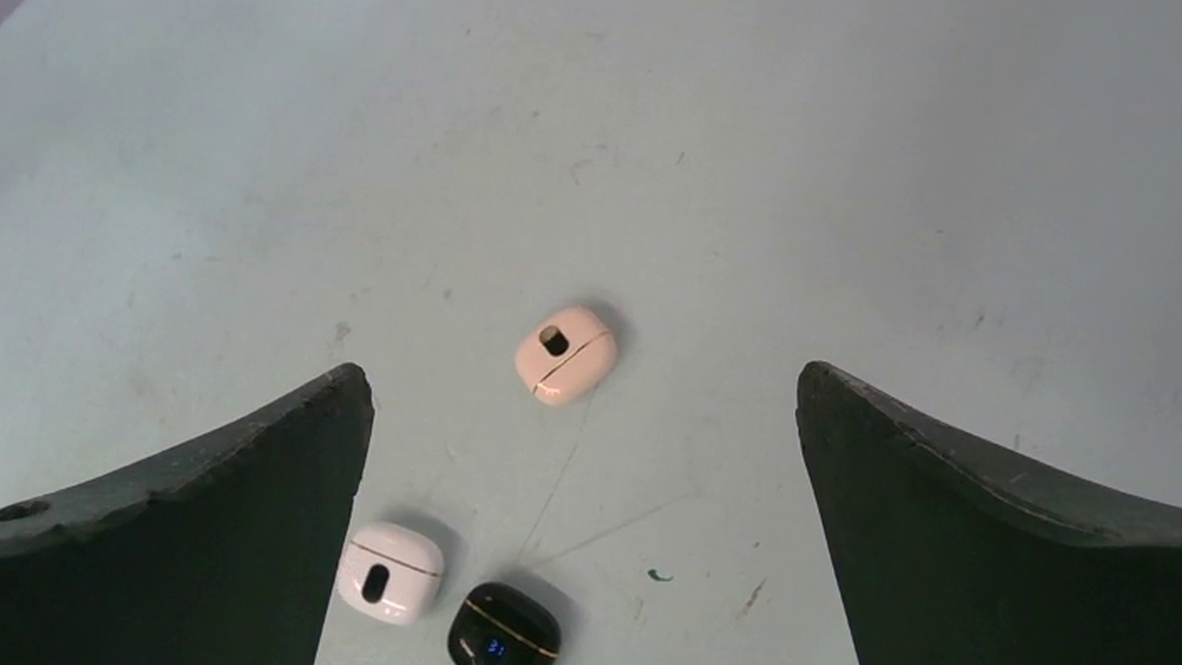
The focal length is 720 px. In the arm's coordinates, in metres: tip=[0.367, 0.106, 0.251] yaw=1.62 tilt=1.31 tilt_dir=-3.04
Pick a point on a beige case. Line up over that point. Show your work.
Beige case: pixel (565, 357)
Spot straight below the gripper: (682, 518)
Offset right in the image ≈ -0.055 m
Offset up in the image ≈ 0.082 m
Image right, in the arm's axes = (cos(yaw), sin(yaw)) = (cos(1.62), sin(1.62)) = (-0.049, 0.999)
Image up, in the arm's axes = (-sin(yaw), cos(yaw)) = (-0.999, -0.049)
Move = offset right * image right + offset up * image up = -0.055 * (-0.049, 0.999) + 0.082 * (-0.999, -0.049) = (-0.079, -0.059) m
New position = tip + move = (0.367, 0.106) + (-0.079, -0.059) = (0.288, 0.047) m
Length of the move = sqrt((-0.079)^2 + (-0.059)^2) = 0.099 m
Lined up to begin with (within 0.02 m)? 0.099 >= 0.02, so no
